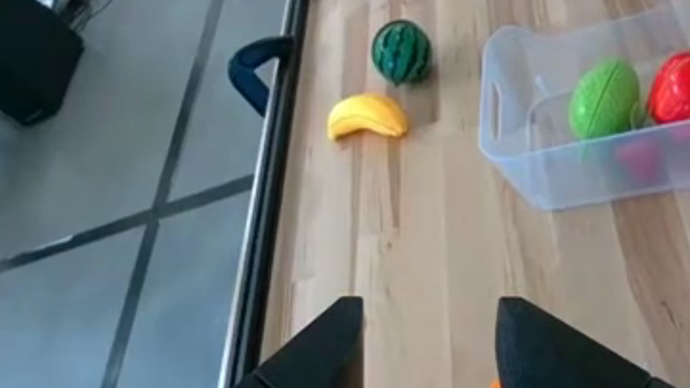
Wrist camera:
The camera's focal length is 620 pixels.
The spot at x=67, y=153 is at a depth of 304.4 cm.
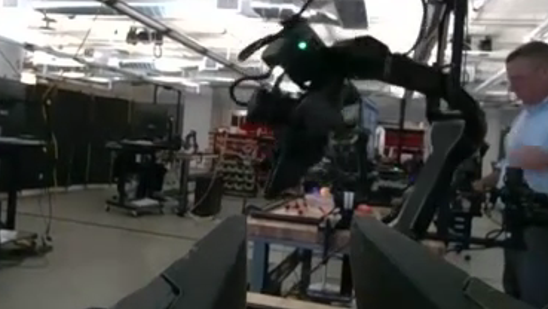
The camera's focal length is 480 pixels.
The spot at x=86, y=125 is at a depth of 535.0 cm.
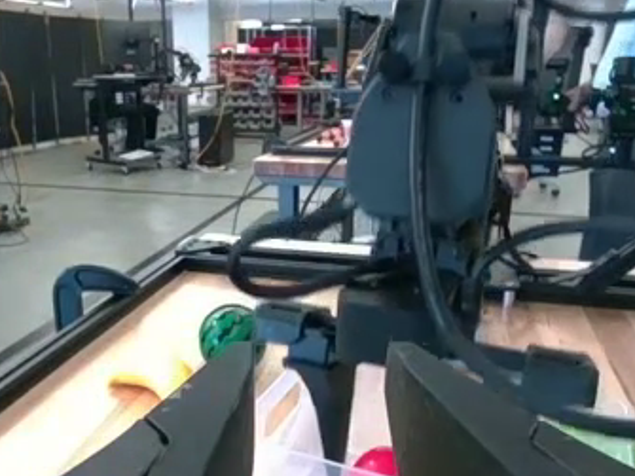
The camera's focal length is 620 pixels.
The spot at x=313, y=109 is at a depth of 523.8 cm.
